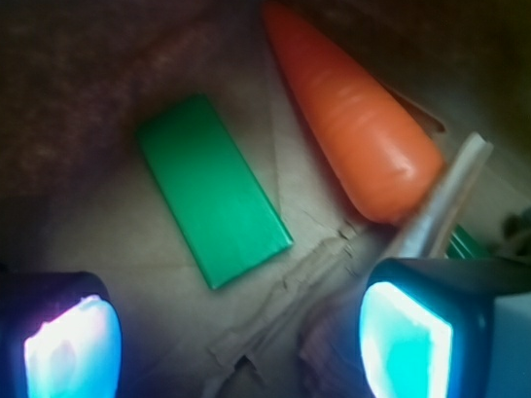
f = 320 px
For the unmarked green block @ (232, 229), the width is 3 centimeters.
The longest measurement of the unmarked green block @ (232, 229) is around 6 centimeters.
